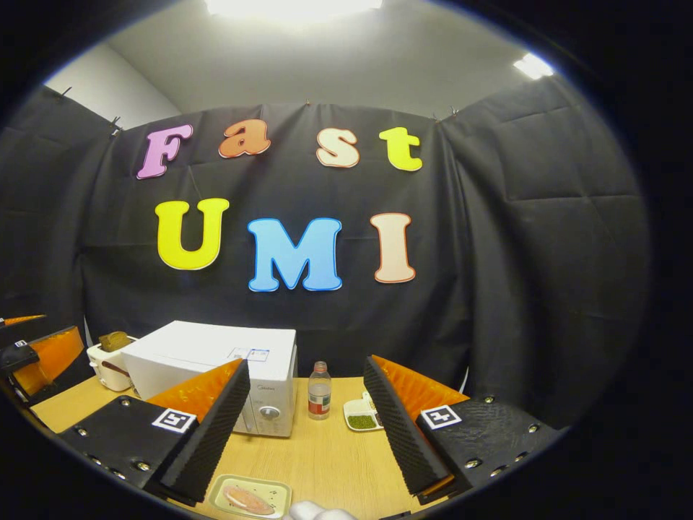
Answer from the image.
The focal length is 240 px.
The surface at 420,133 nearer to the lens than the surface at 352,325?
No
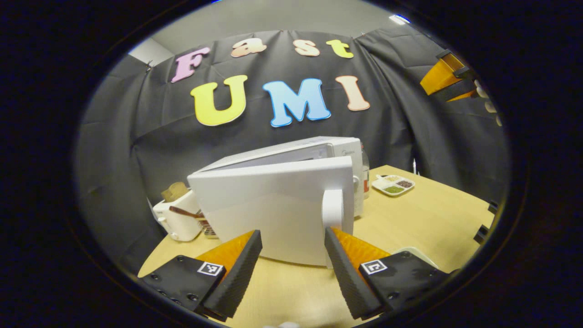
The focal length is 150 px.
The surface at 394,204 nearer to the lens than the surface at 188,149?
Yes
